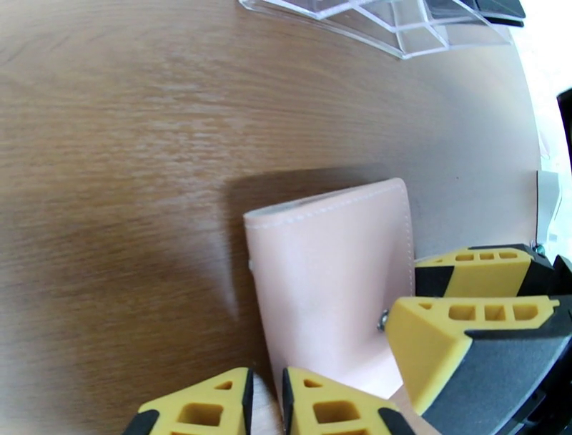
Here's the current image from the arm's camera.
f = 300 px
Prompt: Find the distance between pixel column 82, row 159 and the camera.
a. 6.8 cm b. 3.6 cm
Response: a

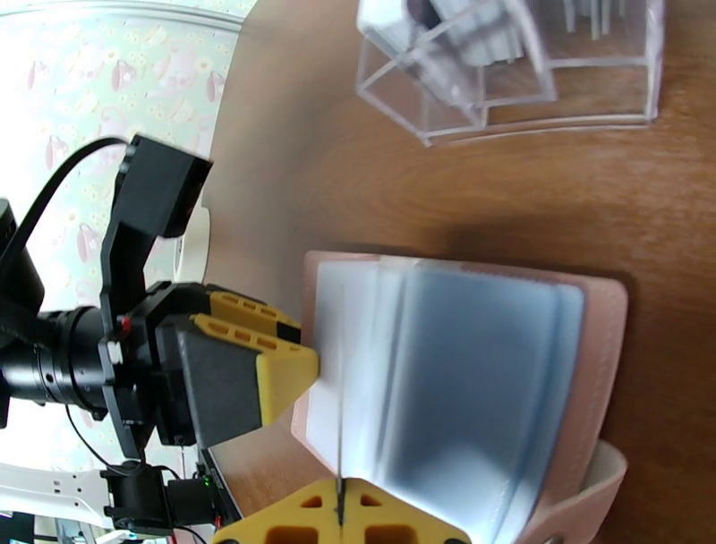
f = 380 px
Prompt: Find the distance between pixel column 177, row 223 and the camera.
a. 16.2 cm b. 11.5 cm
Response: a

